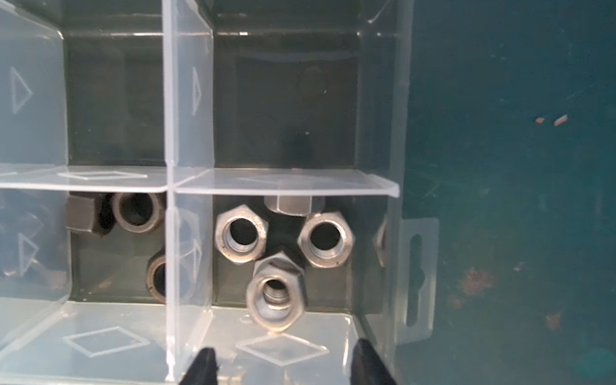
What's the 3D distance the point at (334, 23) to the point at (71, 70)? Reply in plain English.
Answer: approx 12.6cm
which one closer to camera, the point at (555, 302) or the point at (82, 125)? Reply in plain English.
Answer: the point at (82, 125)
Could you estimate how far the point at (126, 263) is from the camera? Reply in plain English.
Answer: It's 15.5cm away.
